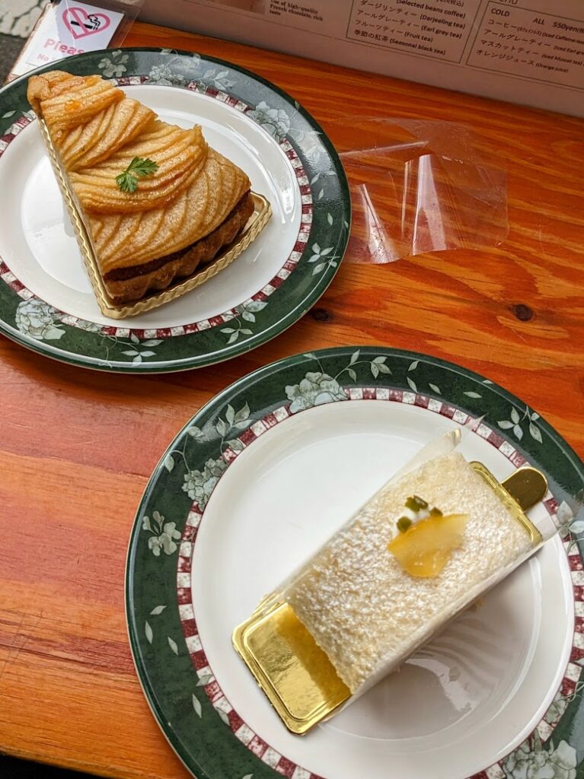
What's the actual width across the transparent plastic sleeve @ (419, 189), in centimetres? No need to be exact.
7 cm
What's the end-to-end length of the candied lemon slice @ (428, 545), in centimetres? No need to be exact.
3 cm
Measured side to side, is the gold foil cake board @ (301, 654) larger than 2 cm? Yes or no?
yes
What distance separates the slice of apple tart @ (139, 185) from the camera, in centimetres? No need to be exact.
45 cm
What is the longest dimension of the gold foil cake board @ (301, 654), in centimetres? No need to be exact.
13 cm
